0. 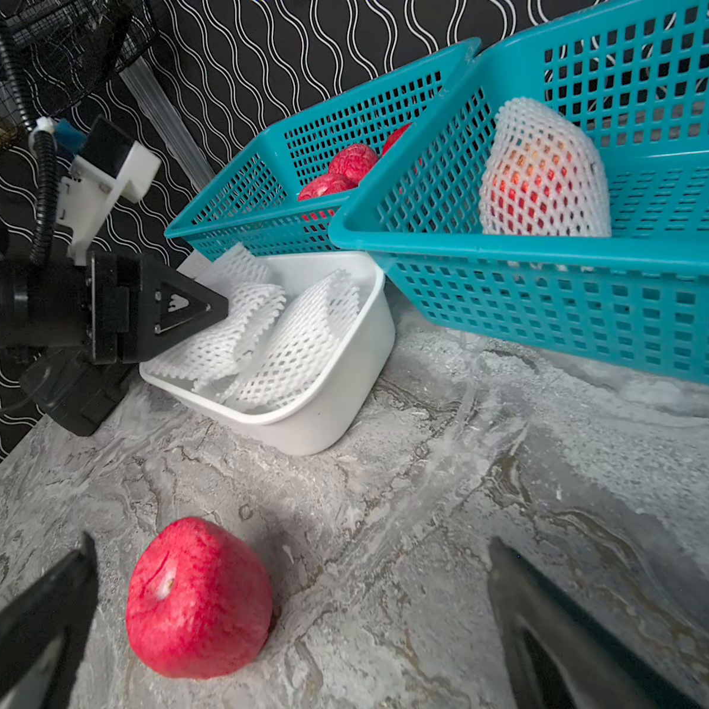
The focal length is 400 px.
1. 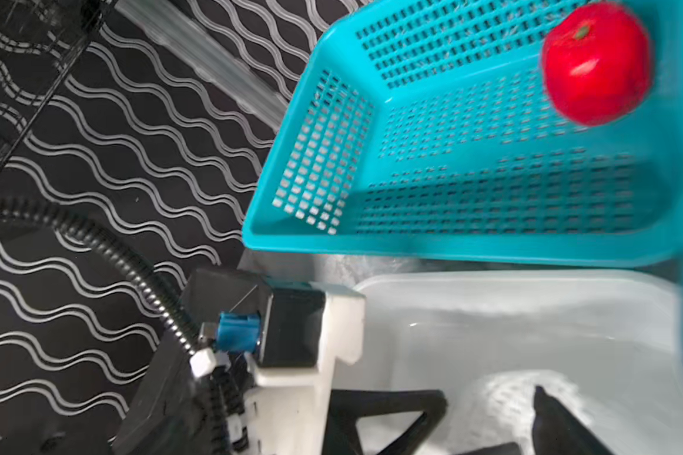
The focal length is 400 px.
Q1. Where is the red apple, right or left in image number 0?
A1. left

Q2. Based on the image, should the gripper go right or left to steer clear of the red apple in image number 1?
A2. left

